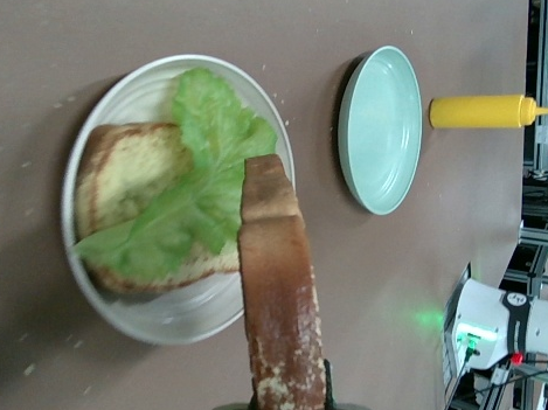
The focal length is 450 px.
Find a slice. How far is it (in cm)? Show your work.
Pixel: (281, 305)
Opposite edges: (245, 325), (318, 318)
Size in the image = √((318 − 245)² + (325 − 318)²) = 73 px
Physical size ≈ 1.9 cm
Depth = focal length × physical size / size in the image = 450 × 1.9 / 73 = 11.7 cm
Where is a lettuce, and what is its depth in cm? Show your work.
Pixel: (223, 133)
Opposite edges: (133, 278), (241, 105)
Size in the image = √((241 − 133)² + (278 − 105)²) = 204 px
Physical size ≈ 14.4 cm
Depth = focal length × physical size / size in the image = 450 × 14.4 / 204 = 31.8 cm
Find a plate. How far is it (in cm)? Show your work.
Pixel: (382, 109)
Opposite edges: (380, 48), (380, 214)
Size in the image = 214 − 48 = 166 px
Physical size ≈ 19.6 cm
Depth = focal length × physical size / size in the image = 450 × 19.6 / 166 = 53.1 cm
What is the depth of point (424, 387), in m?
0.870
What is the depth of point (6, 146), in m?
0.233
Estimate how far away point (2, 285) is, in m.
0.240
